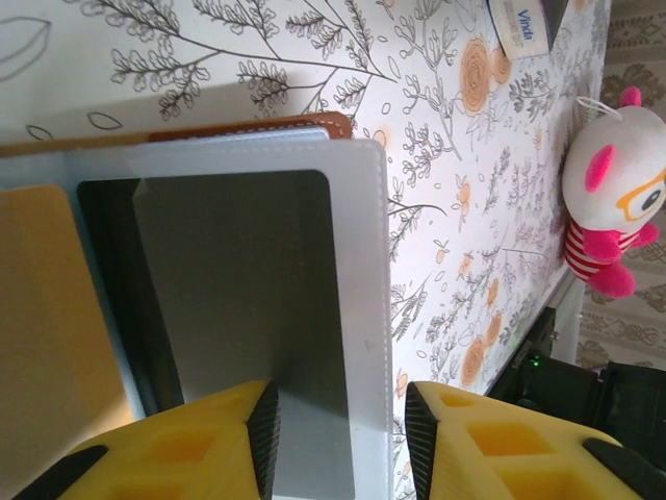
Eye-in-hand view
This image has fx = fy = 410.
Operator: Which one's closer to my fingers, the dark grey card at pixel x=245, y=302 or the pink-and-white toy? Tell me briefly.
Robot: The dark grey card sits closer.
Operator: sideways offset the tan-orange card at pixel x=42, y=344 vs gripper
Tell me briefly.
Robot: My estimate is 5.9 cm to the left.
